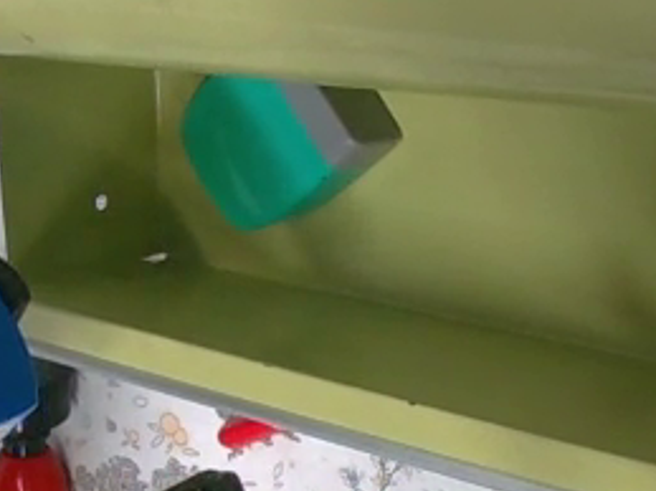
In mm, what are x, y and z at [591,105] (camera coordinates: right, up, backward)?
(39, 21, -161)

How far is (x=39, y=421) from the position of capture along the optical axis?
504 millimetres

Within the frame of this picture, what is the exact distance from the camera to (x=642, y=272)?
25.5 cm

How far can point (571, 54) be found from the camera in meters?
0.155

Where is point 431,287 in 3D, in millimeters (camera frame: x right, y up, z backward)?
(28, -11, -294)

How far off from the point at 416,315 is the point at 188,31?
4.69 inches

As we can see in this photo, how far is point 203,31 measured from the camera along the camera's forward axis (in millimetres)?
199

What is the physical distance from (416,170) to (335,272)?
4.1cm

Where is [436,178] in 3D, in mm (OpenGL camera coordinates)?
(29, 17, -288)

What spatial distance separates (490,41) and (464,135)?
0.119 m

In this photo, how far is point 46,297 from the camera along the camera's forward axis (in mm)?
310

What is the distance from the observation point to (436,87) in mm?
177

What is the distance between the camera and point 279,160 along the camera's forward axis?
29.3 cm

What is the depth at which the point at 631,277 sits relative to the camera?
257mm

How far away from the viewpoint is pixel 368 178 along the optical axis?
30.2 cm
